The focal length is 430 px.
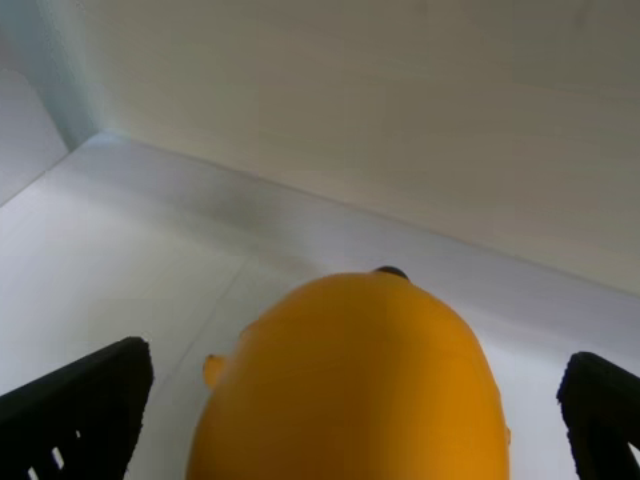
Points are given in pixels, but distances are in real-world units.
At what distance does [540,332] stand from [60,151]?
12.71 inches

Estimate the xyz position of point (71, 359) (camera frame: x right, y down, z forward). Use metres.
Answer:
(-0.119, 0.057, 0.209)

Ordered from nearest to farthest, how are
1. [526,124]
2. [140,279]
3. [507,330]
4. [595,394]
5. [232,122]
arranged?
[595,394] < [526,124] < [507,330] < [140,279] < [232,122]

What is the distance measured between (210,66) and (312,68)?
6.4 cm

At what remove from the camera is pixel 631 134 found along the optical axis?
6.90 inches

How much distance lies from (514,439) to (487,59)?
0.16 m

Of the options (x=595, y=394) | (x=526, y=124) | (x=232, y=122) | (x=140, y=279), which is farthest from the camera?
(x=232, y=122)

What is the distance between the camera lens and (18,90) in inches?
10.28

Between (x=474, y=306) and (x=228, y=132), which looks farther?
(x=228, y=132)

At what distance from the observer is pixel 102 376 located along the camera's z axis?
8.3 cm

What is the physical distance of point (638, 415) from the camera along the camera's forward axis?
7.1cm

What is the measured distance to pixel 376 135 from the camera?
0.23 meters

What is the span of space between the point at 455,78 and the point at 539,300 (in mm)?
128

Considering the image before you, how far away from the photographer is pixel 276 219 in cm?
27.0

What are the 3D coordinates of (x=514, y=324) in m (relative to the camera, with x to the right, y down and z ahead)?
(0.102, 0.044, 0.222)

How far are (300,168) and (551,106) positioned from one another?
14.2 centimetres

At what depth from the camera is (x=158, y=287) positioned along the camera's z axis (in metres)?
0.24

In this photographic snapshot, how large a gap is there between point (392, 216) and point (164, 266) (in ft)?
0.45

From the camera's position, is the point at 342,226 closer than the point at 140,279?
No

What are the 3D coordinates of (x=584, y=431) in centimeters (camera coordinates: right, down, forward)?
(5.4, 3.9, 8.5)

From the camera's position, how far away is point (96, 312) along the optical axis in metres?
0.23

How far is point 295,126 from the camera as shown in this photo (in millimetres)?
247

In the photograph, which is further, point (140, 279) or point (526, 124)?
point (140, 279)
